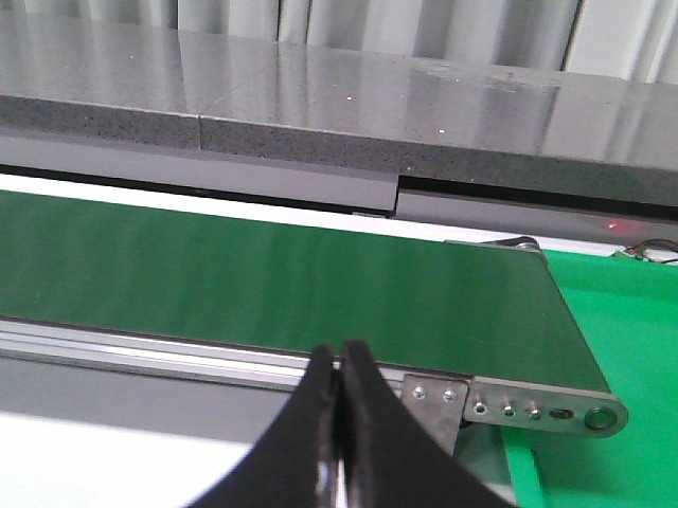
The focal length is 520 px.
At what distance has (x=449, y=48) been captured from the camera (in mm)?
1086

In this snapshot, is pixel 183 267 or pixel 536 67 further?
pixel 536 67

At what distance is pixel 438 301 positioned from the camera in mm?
329

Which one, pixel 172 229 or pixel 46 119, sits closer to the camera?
pixel 172 229

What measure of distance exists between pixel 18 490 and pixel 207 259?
0.161 metres

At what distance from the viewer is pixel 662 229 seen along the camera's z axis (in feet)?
1.875

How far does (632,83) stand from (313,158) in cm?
77.0

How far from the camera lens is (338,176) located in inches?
22.75

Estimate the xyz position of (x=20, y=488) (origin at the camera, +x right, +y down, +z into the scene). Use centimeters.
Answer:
(-16.3, 12.8, 27.1)

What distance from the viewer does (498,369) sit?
27.8cm

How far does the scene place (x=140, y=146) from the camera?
0.575 metres

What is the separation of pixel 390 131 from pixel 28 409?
0.410 metres

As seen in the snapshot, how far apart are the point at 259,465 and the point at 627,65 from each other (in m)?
1.186

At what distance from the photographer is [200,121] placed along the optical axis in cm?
54.8

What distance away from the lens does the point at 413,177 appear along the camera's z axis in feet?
1.912

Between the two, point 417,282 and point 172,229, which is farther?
point 172,229

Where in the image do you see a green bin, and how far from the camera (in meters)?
(625, 329), 0.436 meters

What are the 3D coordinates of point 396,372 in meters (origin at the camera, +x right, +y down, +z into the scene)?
(0.032, 0.069, 0.275)
